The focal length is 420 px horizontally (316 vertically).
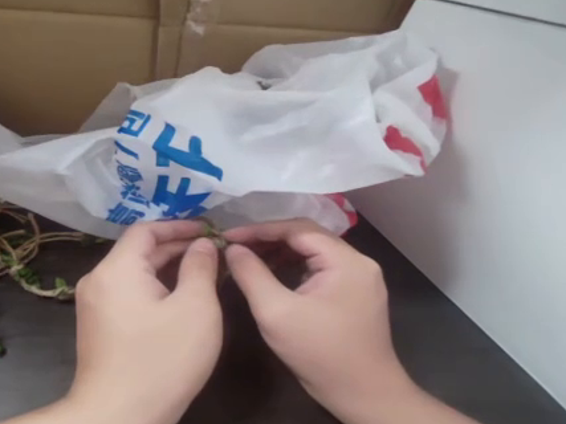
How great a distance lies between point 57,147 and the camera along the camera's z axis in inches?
8.28

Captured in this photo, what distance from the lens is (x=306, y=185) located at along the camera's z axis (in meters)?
0.23

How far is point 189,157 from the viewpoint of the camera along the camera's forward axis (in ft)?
0.71

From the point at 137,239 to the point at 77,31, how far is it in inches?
10.17

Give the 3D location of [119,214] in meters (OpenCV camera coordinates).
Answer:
(-0.101, 0.003, 0.248)

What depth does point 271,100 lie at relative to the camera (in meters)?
0.22

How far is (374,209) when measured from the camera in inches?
16.49

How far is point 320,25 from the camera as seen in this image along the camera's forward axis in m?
0.37

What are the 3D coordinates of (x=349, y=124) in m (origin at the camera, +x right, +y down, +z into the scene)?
(0.032, -0.060, 0.230)

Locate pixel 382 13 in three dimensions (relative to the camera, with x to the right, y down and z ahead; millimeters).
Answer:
(81, -223, 379)

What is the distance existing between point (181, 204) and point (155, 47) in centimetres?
21.0

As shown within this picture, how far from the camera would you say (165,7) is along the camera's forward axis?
1.024 ft

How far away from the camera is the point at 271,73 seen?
322mm

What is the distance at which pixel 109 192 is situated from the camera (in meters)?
0.24
